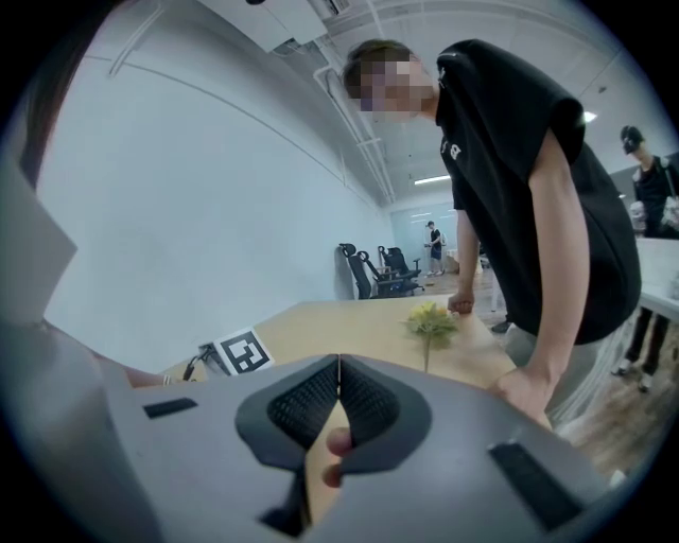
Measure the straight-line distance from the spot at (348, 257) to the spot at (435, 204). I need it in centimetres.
Roughly 434.7 centimetres.
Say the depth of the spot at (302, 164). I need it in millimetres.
Roughly 1341 millimetres.
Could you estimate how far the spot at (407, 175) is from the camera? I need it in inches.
Roughly 173.7 inches.
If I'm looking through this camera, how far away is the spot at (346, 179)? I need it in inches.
Roughly 93.4 inches.
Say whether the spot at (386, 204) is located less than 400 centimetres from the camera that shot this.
No.
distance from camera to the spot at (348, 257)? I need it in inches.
Roughly 70.1 inches.
